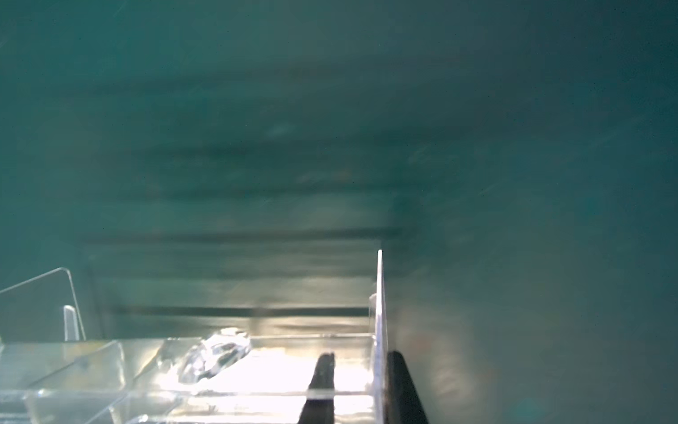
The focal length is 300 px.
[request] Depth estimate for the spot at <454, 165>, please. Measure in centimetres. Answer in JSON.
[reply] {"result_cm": 15.1}
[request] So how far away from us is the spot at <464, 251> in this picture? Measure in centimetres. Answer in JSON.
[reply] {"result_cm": 15.8}
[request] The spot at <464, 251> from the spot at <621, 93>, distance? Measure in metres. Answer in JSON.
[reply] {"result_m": 0.096}
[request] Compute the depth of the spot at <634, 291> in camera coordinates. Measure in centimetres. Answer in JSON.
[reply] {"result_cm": 14.7}
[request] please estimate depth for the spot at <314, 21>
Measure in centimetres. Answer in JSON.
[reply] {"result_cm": 14.9}
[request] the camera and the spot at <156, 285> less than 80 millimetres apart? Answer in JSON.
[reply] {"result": false}
